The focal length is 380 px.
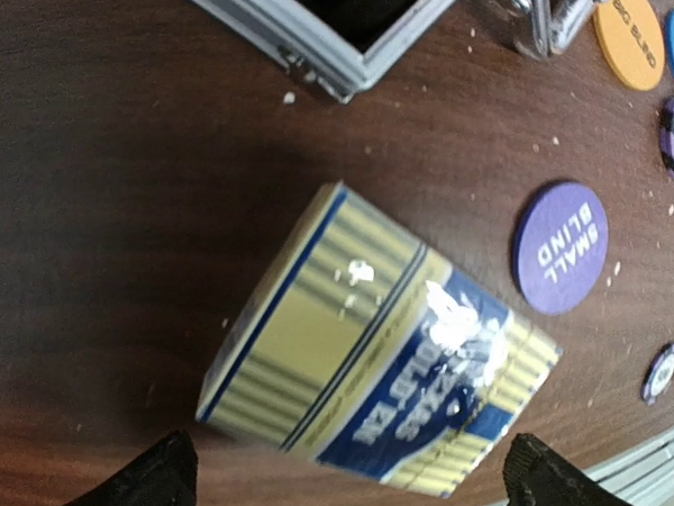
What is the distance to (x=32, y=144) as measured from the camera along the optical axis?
7.7cm

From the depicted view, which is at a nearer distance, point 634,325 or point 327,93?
point 327,93

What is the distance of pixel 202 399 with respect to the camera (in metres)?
0.08

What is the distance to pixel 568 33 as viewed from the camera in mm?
91

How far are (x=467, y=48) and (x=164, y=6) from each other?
0.278ft

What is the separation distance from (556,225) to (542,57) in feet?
0.18

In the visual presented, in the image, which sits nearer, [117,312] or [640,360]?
[117,312]

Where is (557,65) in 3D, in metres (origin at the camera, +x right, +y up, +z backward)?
(0.074, 0.064, -0.103)

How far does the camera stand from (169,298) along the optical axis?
9.5 cm

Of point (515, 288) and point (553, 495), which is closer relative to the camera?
point (553, 495)

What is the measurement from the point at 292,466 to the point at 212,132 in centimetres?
10.9

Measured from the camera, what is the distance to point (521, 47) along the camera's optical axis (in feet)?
0.29

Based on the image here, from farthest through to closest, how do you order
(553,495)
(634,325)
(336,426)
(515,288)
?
(634,325) > (515,288) > (336,426) > (553,495)

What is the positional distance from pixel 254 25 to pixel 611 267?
15.3 centimetres

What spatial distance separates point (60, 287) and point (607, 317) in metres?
0.20

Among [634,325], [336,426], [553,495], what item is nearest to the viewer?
[553,495]

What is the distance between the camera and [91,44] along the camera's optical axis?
7.5 cm

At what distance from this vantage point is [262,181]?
0.307 feet

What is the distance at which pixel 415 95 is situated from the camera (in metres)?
0.10

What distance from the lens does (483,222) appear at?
110mm

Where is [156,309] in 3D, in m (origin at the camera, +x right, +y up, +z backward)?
(-0.049, -0.015, -0.095)

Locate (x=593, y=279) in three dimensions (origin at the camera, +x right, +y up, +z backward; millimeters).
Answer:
(99, -10, -123)
